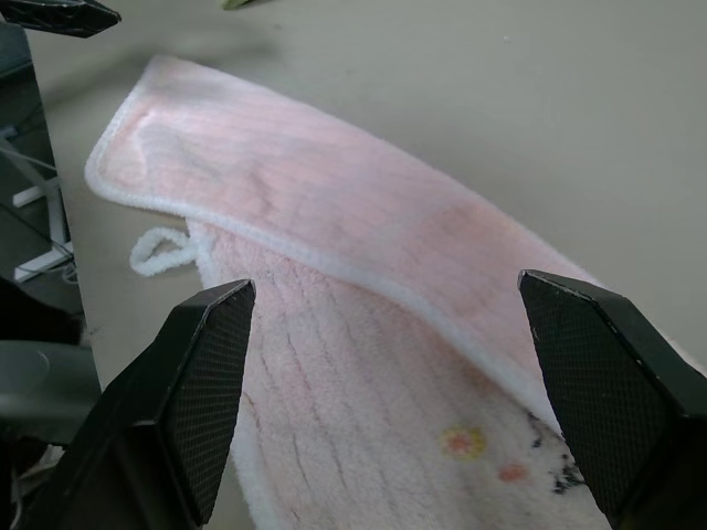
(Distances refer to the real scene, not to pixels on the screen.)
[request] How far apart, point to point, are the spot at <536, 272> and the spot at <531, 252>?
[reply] My estimate is 102 millimetres.
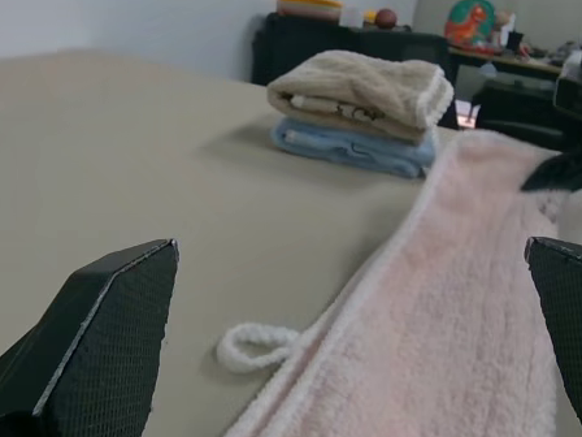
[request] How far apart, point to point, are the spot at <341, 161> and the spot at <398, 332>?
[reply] My estimate is 284 millimetres.
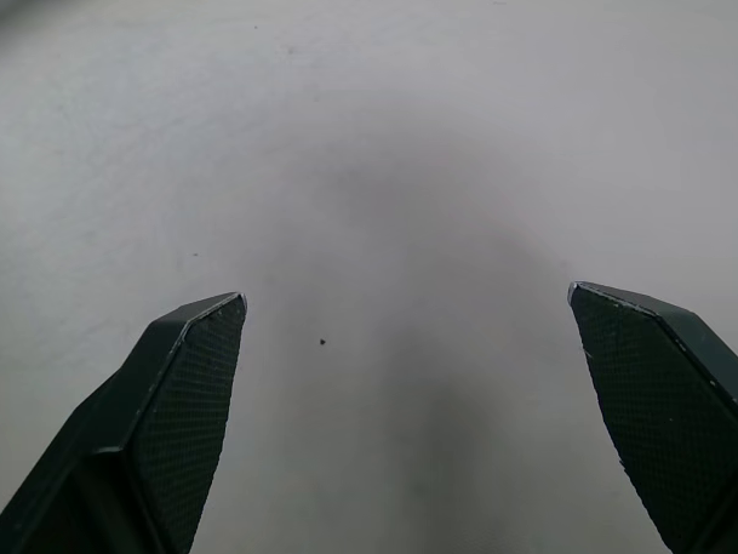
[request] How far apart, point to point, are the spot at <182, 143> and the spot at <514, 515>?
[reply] My estimate is 197 millimetres.
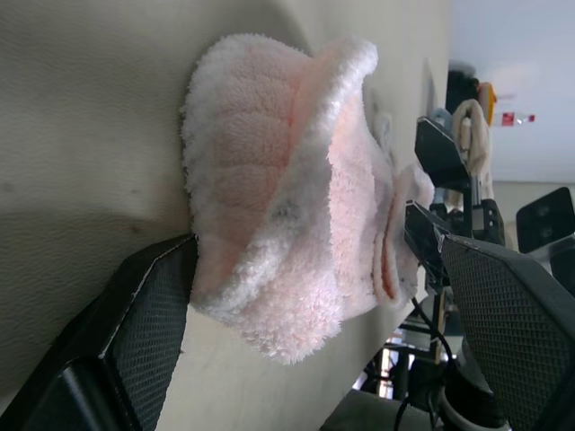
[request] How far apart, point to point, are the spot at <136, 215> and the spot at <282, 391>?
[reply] My estimate is 112 millimetres.
